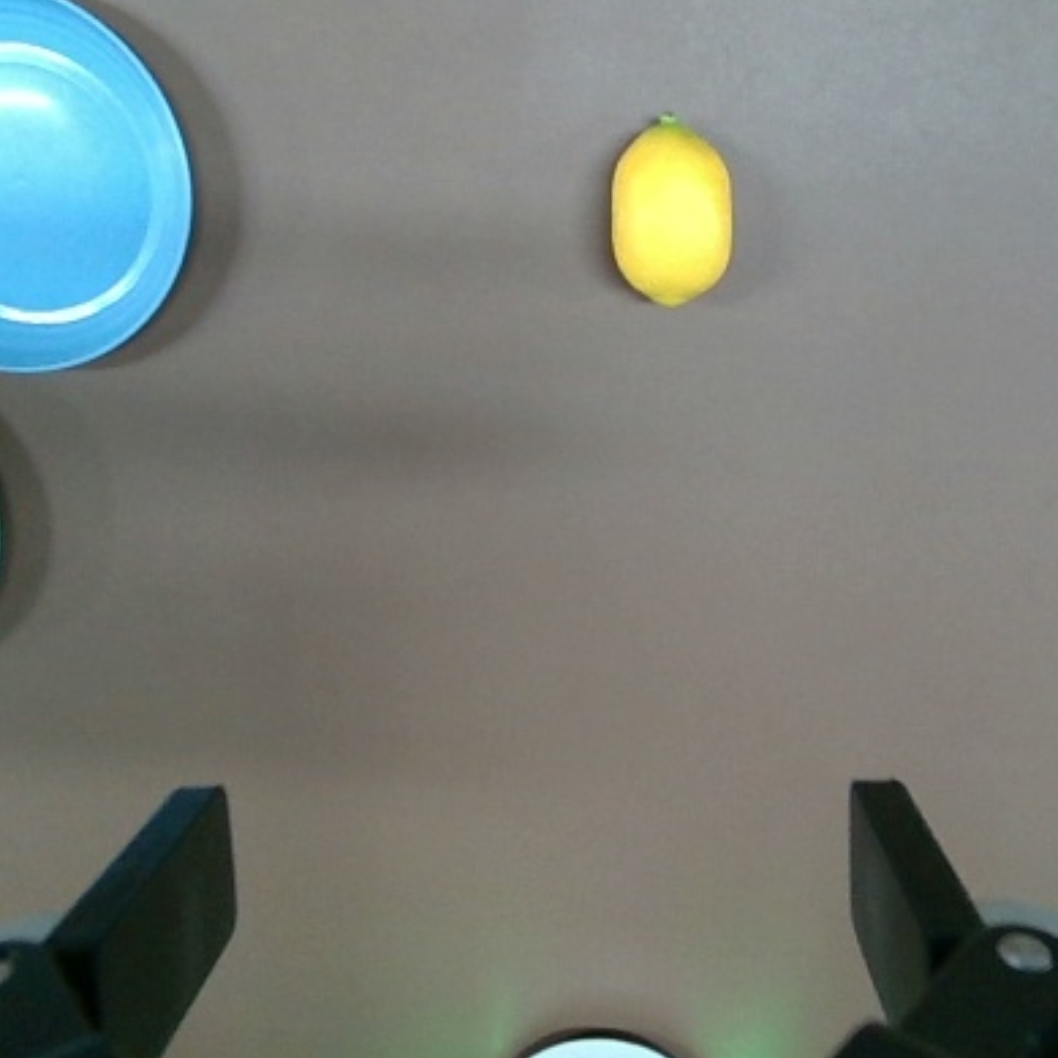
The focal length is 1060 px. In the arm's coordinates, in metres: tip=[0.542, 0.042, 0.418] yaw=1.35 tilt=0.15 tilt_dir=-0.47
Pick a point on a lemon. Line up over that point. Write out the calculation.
Lemon: pixel (670, 178)
Going straight down, the gripper lands at: (611, 328)
Offset right in the picture ≈ 0.030 m
Offset up in the picture ≈ 0.081 m
Picture right, in the arm's axes = (cos(yaw), sin(yaw)) = (cos(1.35), sin(1.35)) = (0.219, 0.976)
Picture up, in the arm's axes = (-sin(yaw), cos(yaw)) = (-0.976, 0.219)
Move = offset right * picture right + offset up * picture up = 0.030 * (0.219, 0.976) + 0.081 * (-0.976, 0.219) = (-0.072, 0.047) m
Target = tip + move = (0.542, 0.042) + (-0.072, 0.047) = (0.470, 0.089) m
Length of the move = sqrt((-0.072)^2 + 0.047^2) = 0.086 m
Lined up to begin with (within 0.02 m)? 0.086 >= 0.02, so no
